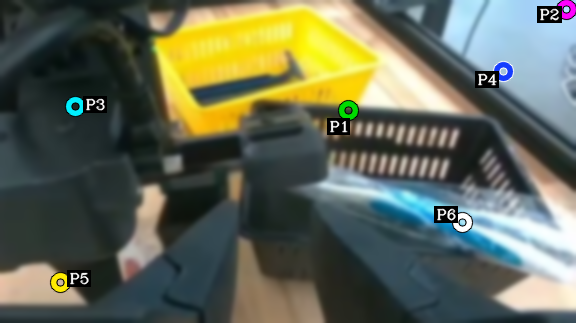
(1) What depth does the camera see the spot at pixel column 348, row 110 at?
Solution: Maybe 28.8 cm.
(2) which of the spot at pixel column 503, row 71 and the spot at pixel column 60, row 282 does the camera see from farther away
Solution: The farther one is the spot at pixel column 503, row 71.
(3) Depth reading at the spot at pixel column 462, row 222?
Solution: It's about 21.6 cm away.
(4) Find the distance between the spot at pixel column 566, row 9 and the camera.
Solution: I'd estimate 290.6 cm.
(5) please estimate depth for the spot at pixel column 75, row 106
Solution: Maybe 12.7 cm.
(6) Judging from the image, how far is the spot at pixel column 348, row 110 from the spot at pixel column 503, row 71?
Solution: Roughly 226.0 cm in a straight line.
